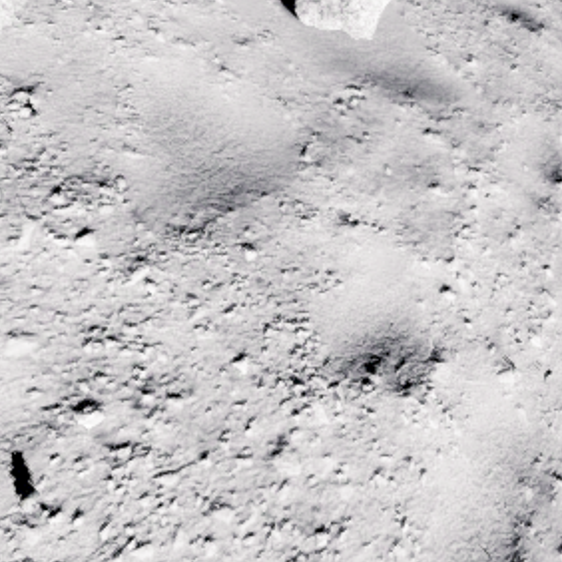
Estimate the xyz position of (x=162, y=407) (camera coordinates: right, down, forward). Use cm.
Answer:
(-44, 46, 258)

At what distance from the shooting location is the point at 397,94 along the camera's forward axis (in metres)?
4.11

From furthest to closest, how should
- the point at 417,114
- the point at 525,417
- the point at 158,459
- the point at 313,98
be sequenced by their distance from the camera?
the point at 417,114 > the point at 313,98 > the point at 525,417 > the point at 158,459

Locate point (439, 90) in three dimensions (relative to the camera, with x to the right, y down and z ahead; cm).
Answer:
(114, -138, 437)

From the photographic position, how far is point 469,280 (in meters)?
3.67

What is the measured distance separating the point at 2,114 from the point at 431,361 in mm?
2301

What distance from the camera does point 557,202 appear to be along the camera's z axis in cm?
445

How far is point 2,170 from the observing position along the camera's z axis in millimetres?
2662

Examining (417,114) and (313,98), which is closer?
(313,98)

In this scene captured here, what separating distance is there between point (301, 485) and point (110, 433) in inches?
31.3

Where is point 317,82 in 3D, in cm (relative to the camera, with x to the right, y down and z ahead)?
(23, -123, 379)

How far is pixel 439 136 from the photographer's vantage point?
412 centimetres

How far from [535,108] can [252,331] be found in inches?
135

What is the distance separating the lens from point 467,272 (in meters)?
3.70

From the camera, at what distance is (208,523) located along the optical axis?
250 cm

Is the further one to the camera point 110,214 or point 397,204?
point 397,204

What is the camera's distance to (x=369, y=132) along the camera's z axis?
3.81 meters

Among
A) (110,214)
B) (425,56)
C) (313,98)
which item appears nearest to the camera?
(110,214)

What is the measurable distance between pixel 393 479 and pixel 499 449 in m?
0.70

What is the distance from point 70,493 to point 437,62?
3.71 metres

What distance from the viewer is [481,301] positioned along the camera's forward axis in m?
3.65

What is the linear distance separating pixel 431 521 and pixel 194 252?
159 centimetres

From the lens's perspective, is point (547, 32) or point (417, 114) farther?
point (547, 32)
